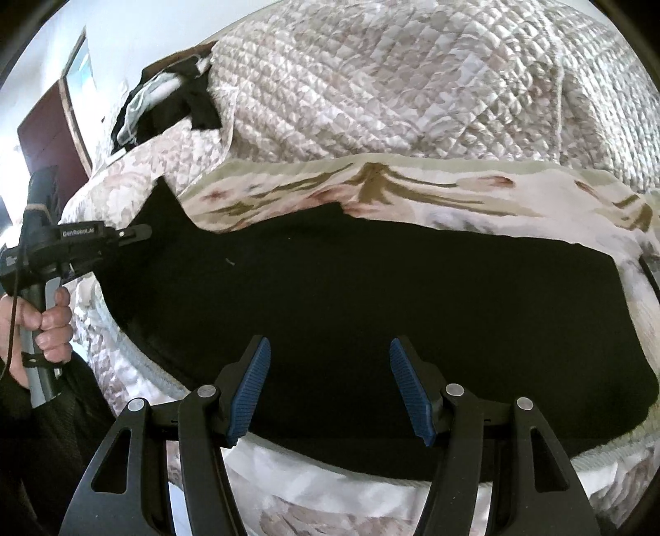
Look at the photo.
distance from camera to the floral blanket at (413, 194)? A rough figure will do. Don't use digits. Thirty-one centimetres
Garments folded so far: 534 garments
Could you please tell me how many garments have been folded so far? 534 garments
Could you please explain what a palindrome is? A palindrome is a word or phrase that reads the same forwards and backwards, such as "level".
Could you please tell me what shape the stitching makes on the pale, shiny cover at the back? Diamonds
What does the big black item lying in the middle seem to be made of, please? It seems to be made of soft fabric.
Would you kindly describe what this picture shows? A gripper with two blue-padded jaws faces a piece of black cloth spread on floral and quilted bedding, while a person's hand holds another dark device at the left.
